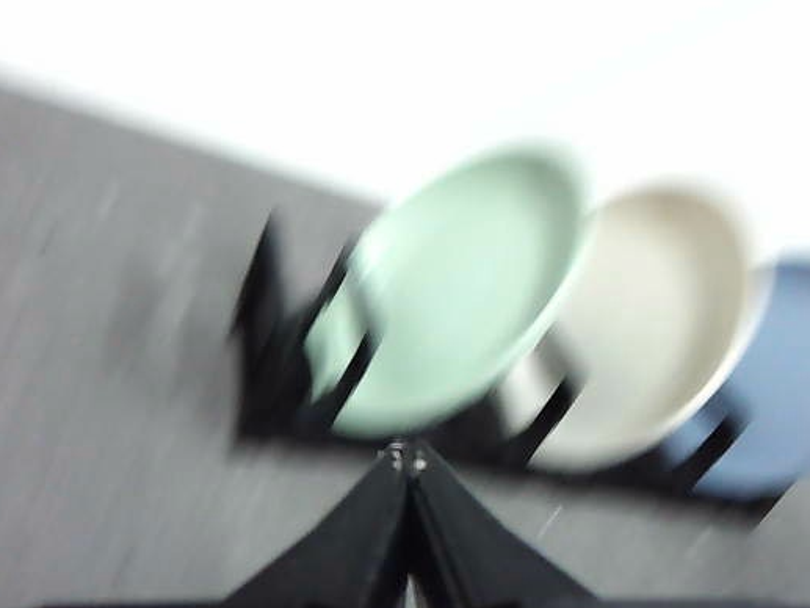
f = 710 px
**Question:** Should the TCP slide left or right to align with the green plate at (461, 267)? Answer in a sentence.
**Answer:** The green plate is positioned to the gripper's right.

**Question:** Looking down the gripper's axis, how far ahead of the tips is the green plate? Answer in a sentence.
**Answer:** In the pointing direction, the distance still to close between the jaws and the green plate is 32.2 centimetres.

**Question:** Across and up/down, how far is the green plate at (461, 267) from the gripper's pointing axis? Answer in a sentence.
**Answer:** The alignment correction needed for the green plate at (461, 267) in the gripper frame is 3.4 centimetres to the right and 5.4 centimetres down.

